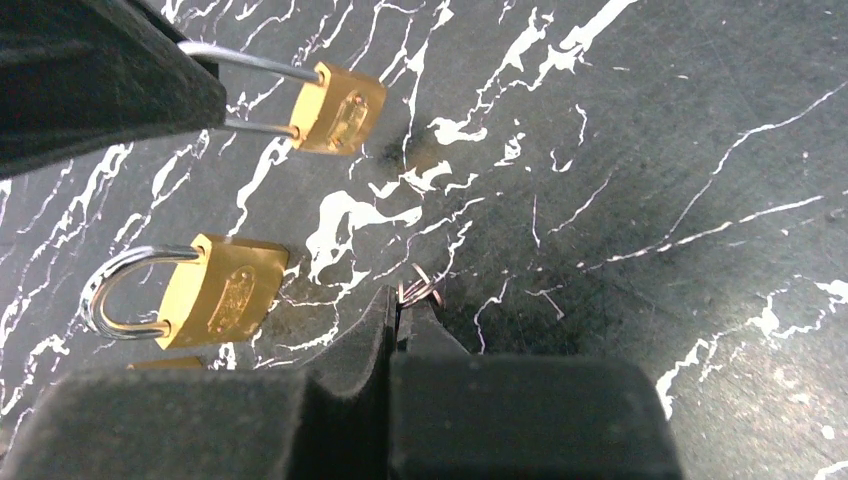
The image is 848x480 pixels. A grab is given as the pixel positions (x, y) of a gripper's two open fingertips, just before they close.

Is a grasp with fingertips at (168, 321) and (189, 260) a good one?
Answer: No

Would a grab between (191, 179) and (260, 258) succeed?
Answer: No

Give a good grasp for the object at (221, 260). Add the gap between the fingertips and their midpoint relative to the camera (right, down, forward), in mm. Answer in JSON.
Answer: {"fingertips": [[154, 362], [205, 217]], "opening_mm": 59, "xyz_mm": [-92, 18, 161]}

